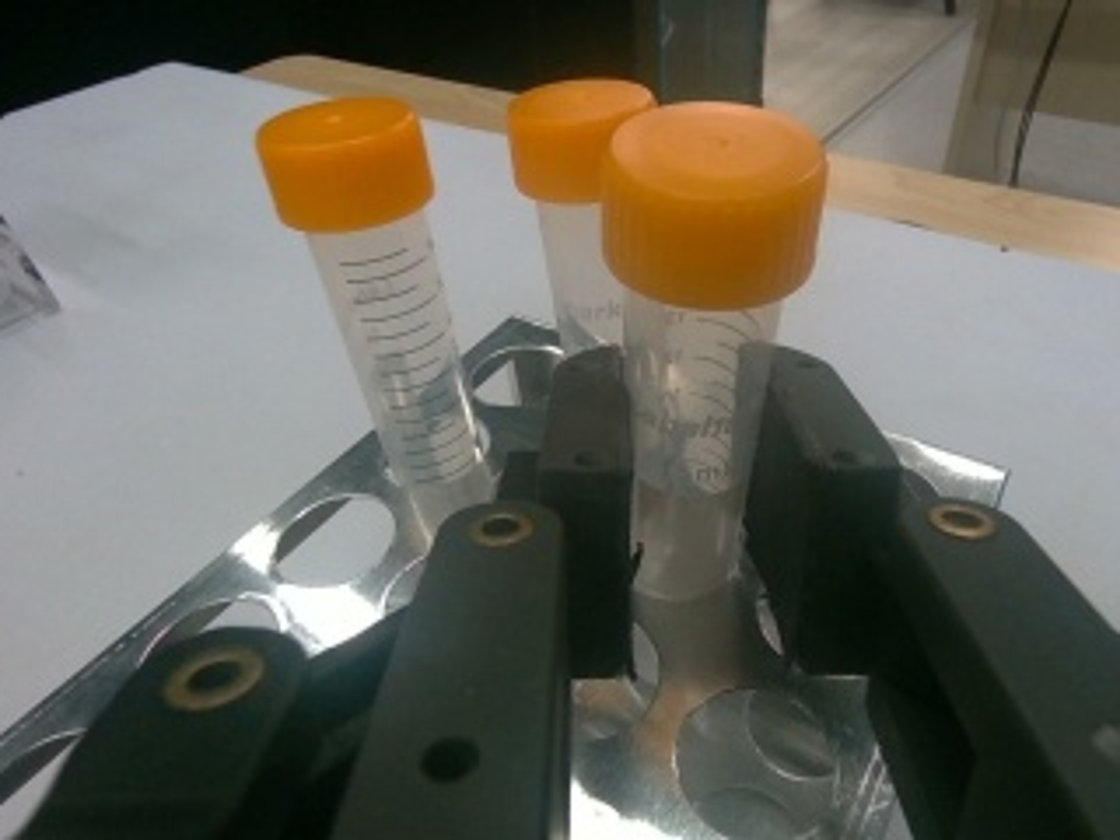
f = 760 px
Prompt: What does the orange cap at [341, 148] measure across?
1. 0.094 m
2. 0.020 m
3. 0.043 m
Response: 2

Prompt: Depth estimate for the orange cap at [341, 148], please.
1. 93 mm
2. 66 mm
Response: 1

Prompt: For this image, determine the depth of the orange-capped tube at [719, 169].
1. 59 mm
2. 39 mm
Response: 1

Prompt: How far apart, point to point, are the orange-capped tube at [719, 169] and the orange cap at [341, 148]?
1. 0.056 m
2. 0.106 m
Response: 1

